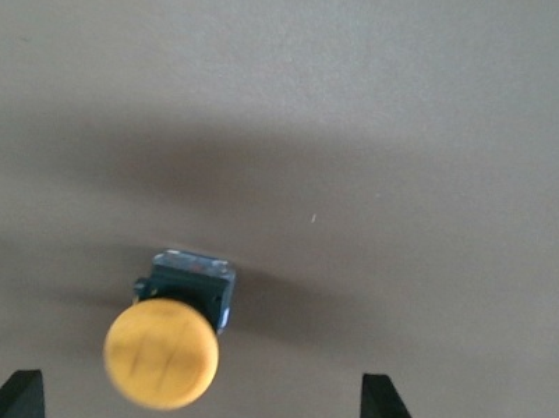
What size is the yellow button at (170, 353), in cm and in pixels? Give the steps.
Real size ~ 3.9 cm
Opposite edges: (103, 353), (218, 353)
Size in the image = 218 - 103 = 115 px
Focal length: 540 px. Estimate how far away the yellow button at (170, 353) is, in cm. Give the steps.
Depth = focal length * real size / size in the image = 540 * 3.9 / 115 = 18.3 cm
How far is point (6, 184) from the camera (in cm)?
24.5
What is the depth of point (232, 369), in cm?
25.9
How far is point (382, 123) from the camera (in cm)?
23.9
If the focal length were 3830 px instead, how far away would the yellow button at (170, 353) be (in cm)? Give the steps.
Depth = focal length * real size / size in the image = 3830 * 3.9 / 115 = 129.9 cm
